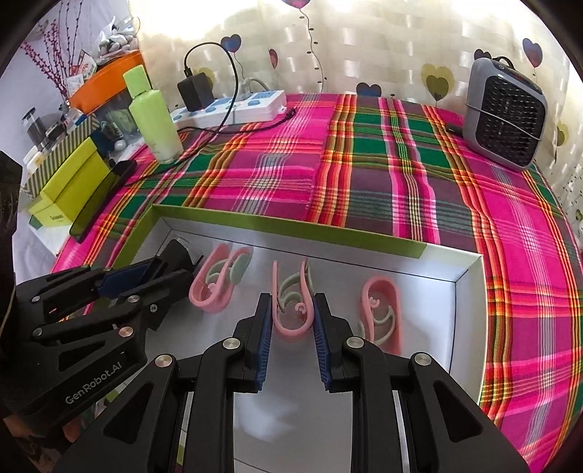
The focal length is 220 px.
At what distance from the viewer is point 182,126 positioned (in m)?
0.322

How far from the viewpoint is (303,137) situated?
9.54 inches

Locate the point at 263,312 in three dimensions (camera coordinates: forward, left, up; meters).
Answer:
(0.100, 0.012, -0.031)

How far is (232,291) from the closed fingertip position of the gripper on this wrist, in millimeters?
41

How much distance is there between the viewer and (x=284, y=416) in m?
0.097

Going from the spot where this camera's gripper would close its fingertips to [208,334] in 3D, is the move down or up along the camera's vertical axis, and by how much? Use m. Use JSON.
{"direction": "down", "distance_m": 0.022}

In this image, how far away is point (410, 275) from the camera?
0.421 ft

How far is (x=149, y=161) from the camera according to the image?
0.298 meters

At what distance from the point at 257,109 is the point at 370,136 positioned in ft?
0.523

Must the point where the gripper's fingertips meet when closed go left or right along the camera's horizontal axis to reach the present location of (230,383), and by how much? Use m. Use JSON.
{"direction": "left", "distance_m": 0.021}

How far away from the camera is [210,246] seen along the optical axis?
16.9 centimetres

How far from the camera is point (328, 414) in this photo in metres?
0.094

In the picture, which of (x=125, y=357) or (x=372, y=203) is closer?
(x=125, y=357)

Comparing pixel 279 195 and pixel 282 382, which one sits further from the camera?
pixel 279 195

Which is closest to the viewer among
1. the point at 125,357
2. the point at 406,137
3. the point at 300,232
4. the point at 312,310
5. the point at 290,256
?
the point at 125,357

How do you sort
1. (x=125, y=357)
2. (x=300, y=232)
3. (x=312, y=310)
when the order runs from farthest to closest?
(x=300, y=232), (x=312, y=310), (x=125, y=357)

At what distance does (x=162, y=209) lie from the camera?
0.532 feet

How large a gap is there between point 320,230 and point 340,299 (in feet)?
0.144

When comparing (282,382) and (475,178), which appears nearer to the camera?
(282,382)

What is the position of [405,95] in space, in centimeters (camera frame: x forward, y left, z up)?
(30.6, -21.4, 27.5)

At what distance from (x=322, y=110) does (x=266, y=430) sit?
1.184 ft

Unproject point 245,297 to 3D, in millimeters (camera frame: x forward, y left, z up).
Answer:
(141, 28, -35)

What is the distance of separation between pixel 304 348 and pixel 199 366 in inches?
2.71

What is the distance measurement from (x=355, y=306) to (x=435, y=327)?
0.176ft

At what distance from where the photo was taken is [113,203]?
0.818ft

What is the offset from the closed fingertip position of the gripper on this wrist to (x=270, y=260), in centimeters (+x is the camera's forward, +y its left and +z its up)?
(2.3, 1.4, 2.5)

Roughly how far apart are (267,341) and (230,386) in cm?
2.8
